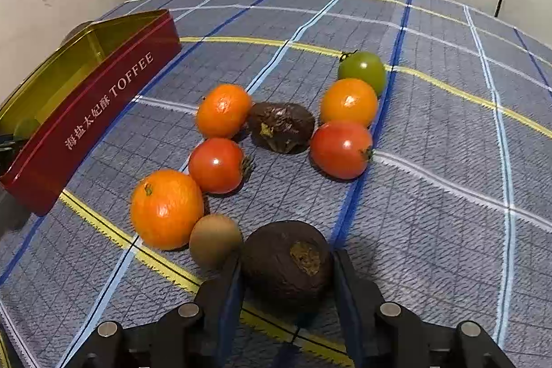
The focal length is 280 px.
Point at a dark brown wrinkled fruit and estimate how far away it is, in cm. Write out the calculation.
Location: (286, 259)
Edges: (241, 266), (332, 266)
Apparent size = 332 - 241 = 91 px
Real size: about 3.5 cm
Distance = focal length * real size / apparent size = 280 * 3.5 / 91 = 10.8 cm
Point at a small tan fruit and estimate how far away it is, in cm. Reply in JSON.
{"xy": [216, 234], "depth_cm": 12.1}
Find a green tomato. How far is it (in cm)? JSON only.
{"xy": [363, 66], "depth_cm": 17.1}
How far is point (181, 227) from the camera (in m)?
0.121
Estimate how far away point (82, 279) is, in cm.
12.8
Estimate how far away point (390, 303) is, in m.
0.077
